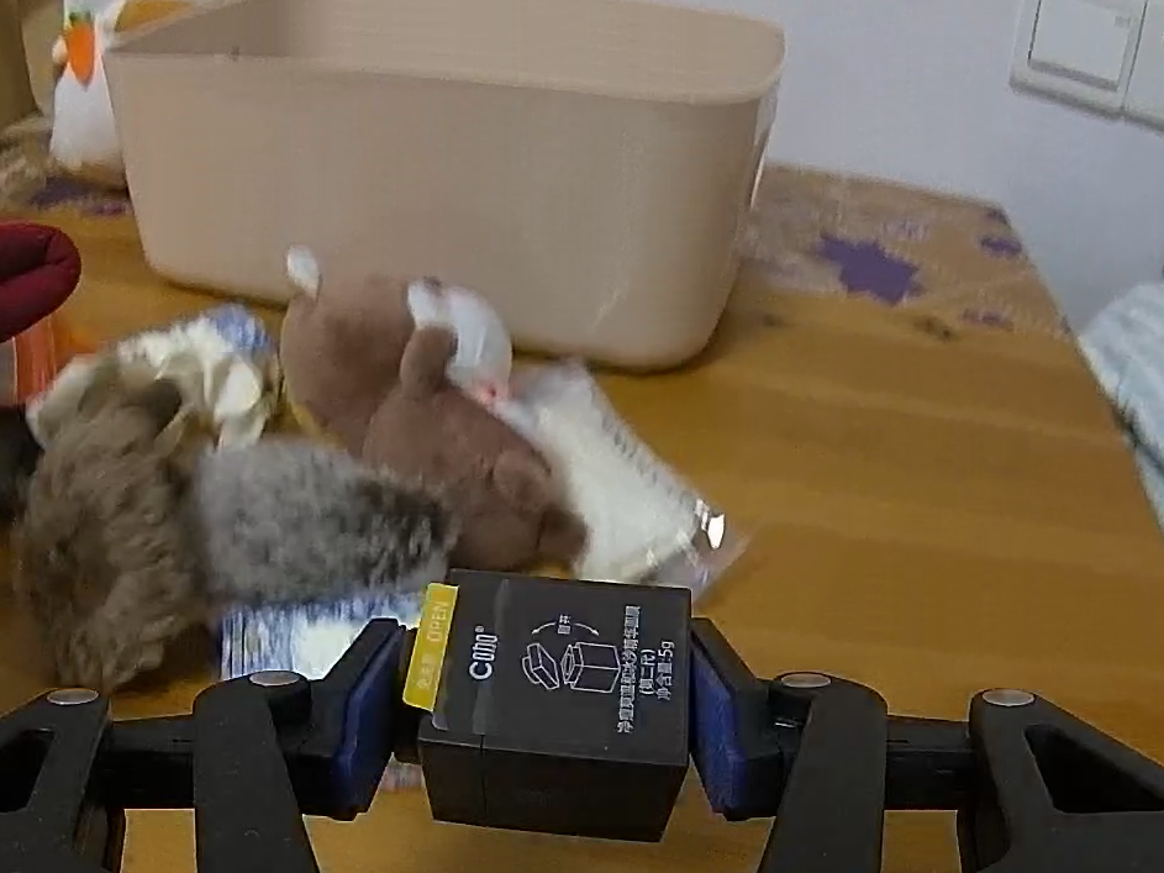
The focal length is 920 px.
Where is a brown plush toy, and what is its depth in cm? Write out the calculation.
Pixel: (367, 383)
Edges: (298, 289), (541, 560)
Apparent span = sqrt((541 - 298)**2 + (560 - 289)**2) = 364 px
Physical span ~ 11.2 cm
Distance from the camera = focal length * physical span / apparent span = 920 * 11.2 / 364 = 28.3 cm
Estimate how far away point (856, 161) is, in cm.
59.4
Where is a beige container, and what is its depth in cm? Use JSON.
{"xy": [559, 154], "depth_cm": 31.1}
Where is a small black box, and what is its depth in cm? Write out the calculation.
Pixel: (559, 718)
Edges: (437, 696), (688, 717)
Apparent span = sqrt((688 - 437)**2 + (717 - 696)**2) = 252 px
Physical span ~ 3.3 cm
Distance from the camera = focal length * physical span / apparent span = 920 * 3.3 / 252 = 12.0 cm
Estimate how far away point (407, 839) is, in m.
0.20
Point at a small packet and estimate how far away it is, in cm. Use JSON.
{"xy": [648, 522], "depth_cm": 27.1}
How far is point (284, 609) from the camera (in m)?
0.23
